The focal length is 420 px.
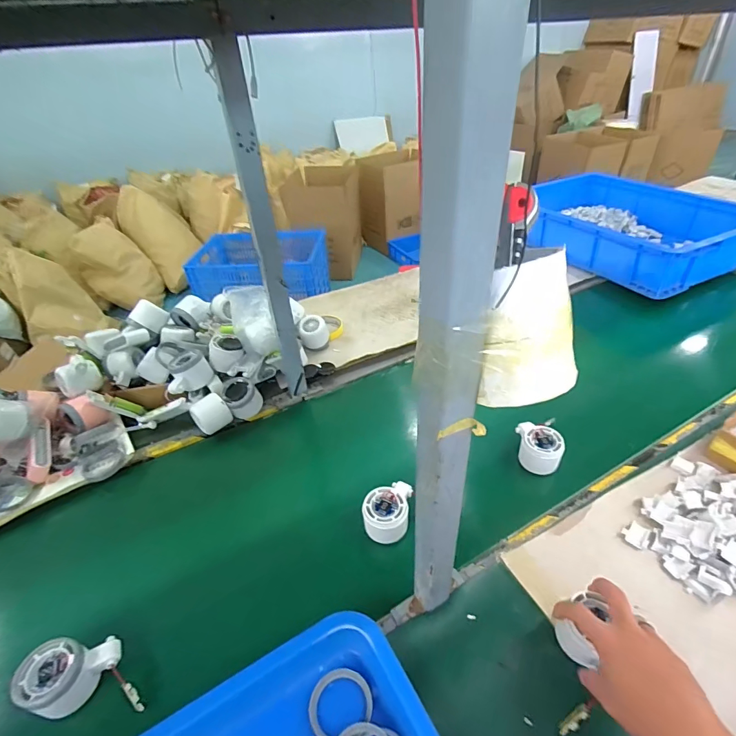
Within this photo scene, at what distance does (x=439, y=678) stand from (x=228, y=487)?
17.23 inches

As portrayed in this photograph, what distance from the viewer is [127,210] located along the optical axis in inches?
97.16

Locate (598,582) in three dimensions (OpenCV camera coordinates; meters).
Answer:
(0.243, 0.225, 0.425)

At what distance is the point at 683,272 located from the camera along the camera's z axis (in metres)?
0.944

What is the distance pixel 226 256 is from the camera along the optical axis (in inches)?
90.52

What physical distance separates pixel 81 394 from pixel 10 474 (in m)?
0.146

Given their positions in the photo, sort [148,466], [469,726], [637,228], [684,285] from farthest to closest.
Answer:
[637,228], [684,285], [148,466], [469,726]

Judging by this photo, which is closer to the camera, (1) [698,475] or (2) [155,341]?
(1) [698,475]

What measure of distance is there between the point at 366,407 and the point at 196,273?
1.619 metres

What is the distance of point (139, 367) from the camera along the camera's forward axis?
2.408ft

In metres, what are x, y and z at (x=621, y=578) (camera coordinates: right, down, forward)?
(0.300, 0.250, 0.478)

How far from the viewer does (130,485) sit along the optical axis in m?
0.656

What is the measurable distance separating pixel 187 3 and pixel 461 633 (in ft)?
2.326

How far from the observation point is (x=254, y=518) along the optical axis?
2.330ft

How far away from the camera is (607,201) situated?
1359 millimetres

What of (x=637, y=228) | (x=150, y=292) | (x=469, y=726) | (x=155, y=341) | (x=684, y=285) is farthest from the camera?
(x=150, y=292)

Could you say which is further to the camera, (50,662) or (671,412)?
(671,412)

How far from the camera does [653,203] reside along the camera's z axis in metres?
1.281

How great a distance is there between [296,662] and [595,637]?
290mm

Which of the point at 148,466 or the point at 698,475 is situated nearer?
the point at 698,475

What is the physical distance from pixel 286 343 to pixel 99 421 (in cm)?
34.0

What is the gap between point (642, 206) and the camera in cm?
130.4

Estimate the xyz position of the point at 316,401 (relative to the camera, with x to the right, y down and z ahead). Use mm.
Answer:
(-97, 65, 790)
